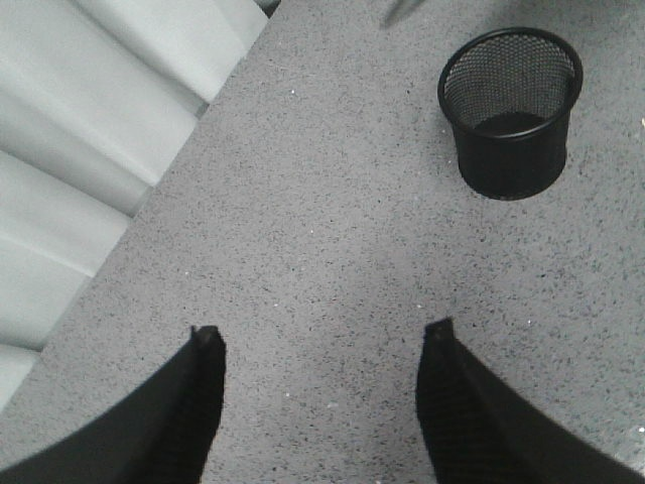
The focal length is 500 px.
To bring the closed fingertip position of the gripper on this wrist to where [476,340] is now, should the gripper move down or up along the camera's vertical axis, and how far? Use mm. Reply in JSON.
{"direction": "down", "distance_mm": 52}

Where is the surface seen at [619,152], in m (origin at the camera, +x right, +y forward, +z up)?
(0.223, 0.378, 0.052)

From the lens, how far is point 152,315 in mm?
458

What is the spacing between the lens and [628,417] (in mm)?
309

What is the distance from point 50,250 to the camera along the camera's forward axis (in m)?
0.444

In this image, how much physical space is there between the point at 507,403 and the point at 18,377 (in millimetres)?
515

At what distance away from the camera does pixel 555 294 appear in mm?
352

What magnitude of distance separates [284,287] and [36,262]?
0.220 metres

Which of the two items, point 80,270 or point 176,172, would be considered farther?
point 176,172

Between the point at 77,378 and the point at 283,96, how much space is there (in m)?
0.335

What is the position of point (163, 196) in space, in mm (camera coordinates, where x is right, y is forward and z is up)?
(-165, 515, 27)

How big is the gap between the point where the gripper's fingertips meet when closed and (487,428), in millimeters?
48

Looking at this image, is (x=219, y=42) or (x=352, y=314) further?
(x=219, y=42)

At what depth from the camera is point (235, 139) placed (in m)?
0.516

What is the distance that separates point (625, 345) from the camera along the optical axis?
326 millimetres

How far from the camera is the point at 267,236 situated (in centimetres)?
45.3

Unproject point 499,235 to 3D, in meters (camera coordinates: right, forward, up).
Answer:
(0.135, 0.383, -0.010)

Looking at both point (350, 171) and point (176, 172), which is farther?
point (176, 172)

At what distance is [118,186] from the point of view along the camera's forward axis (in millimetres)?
506

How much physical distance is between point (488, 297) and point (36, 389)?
1.350ft

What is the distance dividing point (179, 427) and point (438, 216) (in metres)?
0.348

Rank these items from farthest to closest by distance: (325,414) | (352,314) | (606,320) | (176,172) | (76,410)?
(176,172) → (76,410) → (352,314) → (325,414) → (606,320)

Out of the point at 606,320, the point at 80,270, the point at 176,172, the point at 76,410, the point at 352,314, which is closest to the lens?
the point at 606,320

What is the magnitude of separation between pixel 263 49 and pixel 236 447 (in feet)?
1.326

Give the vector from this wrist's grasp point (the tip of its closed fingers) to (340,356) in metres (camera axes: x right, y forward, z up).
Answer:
(0.013, 0.269, -0.071)

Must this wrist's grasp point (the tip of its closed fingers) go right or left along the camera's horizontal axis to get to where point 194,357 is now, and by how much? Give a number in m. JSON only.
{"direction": "left", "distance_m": 0.024}

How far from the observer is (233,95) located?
1.782 feet
